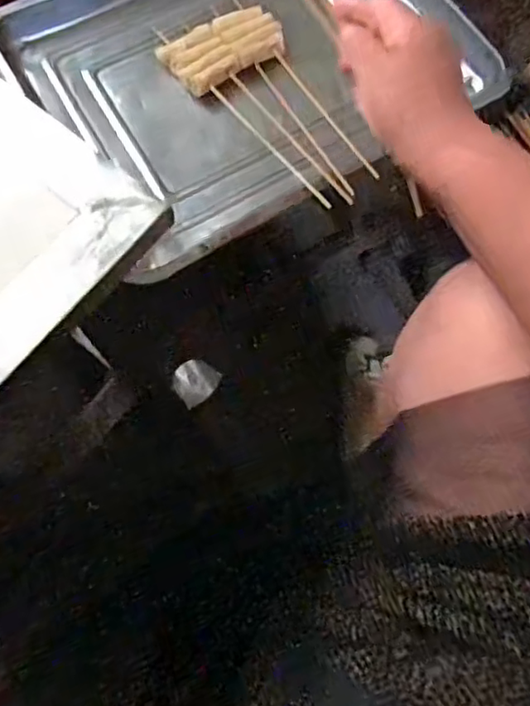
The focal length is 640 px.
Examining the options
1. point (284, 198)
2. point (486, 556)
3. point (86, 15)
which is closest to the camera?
point (486, 556)

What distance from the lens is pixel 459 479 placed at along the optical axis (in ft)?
1.452

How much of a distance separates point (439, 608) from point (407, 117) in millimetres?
296

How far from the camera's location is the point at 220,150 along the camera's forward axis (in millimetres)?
623

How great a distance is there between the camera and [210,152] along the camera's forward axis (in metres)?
0.623

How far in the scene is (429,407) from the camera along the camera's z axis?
461 mm

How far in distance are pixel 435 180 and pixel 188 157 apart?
31.9 centimetres

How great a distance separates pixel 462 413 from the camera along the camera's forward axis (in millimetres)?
442

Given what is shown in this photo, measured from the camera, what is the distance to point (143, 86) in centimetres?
63.3

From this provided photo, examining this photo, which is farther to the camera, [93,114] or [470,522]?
[93,114]

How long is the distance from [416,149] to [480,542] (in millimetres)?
242

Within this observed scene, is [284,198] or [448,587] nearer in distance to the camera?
[448,587]

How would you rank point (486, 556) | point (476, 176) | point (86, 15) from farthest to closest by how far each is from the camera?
point (86, 15)
point (486, 556)
point (476, 176)

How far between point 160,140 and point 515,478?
1.442 ft

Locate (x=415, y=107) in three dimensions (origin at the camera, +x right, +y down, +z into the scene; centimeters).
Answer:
(8.7, -14.2, 36.4)

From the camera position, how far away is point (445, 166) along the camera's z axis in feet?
1.194

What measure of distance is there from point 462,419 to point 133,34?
0.511m

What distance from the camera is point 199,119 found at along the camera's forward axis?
2.072ft

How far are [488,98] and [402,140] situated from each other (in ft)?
1.024

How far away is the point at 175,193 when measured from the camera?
59.9 centimetres

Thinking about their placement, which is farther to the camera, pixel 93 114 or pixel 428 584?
pixel 93 114

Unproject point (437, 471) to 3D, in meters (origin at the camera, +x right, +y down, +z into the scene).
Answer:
(0.116, 0.079, 0.455)

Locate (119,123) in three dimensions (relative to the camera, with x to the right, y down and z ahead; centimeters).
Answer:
(-14.6, -23.0, 62.0)
